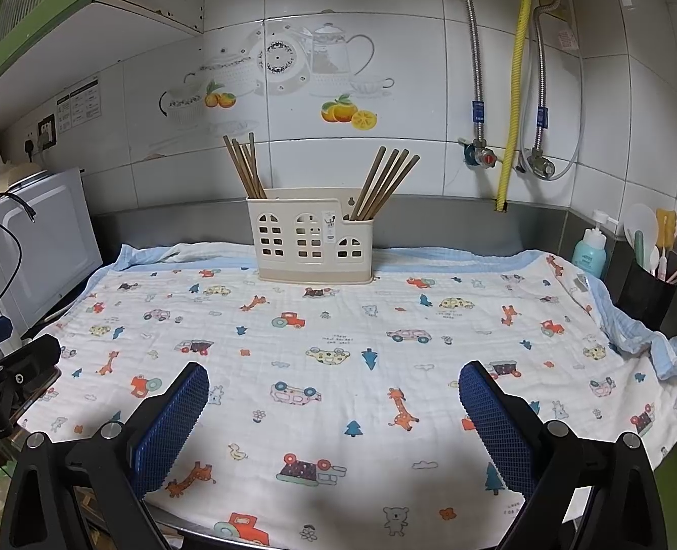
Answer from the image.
how far away is the blue bottle at [590, 247] from the camera in this shot
(in cm) Number only.
Answer:
41.7
From the camera's point of view, which is nearer: pixel [267, 416] or pixel [488, 425]?
Answer:
pixel [488, 425]
For this image, determine the depth of pixel [386, 255]. (in cm) Number only.
Answer:
57.8
Depth estimate for pixel [528, 436], please. (in cm) Number only.
Answer:
6.4
I want to know how far pixel [273, 134] is from the camera. (in cm) Number only.
Answer:
52.6
Give me the range from the camera to pixel [534, 66]. (in cm) Number only.
Answer:
41.8
